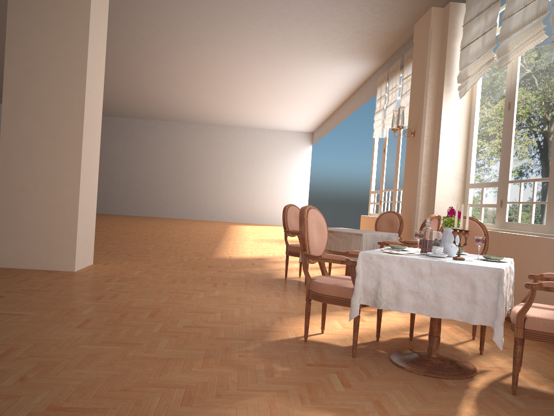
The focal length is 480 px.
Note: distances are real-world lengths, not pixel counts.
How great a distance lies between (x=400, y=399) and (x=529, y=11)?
373 cm

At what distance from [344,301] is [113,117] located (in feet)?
61.2

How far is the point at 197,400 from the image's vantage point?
2.21 meters

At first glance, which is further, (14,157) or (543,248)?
(14,157)

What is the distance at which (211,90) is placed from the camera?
1363 cm

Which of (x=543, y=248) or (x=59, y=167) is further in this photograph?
(x=59, y=167)

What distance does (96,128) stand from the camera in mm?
5829

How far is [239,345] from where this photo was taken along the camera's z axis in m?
3.08

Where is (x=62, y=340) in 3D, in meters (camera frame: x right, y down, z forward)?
(-1.31, 0.78, 2.93)

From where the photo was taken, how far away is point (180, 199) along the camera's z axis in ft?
65.5

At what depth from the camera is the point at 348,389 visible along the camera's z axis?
2471 mm

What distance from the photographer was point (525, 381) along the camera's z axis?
2.77 metres

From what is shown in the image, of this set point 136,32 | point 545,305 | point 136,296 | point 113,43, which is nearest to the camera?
point 545,305

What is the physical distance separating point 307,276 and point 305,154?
17.3 m

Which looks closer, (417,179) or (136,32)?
(417,179)

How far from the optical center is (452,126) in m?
5.73

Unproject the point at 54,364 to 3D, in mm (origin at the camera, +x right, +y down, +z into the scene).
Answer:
(-1176, 794, 2534)

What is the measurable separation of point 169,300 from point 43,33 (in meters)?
3.39

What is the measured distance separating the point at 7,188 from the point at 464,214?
5259 mm

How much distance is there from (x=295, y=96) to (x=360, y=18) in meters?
5.96

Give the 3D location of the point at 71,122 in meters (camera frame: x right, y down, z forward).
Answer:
(-2.30, -1.03, 5.37)

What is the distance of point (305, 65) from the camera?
418 inches

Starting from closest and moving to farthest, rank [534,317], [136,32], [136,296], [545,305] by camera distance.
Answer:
[534,317] → [545,305] → [136,296] → [136,32]
